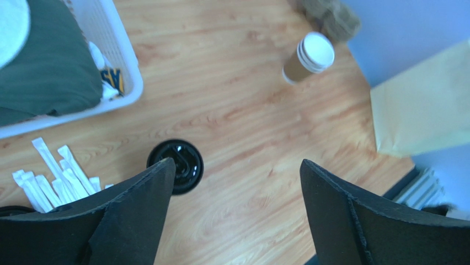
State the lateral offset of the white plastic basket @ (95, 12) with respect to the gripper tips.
25.2 centimeters to the left.

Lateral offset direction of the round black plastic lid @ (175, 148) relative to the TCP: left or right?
Left.

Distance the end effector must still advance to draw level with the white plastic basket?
34.4 centimeters.

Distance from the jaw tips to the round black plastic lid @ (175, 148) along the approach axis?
13.6 centimeters.

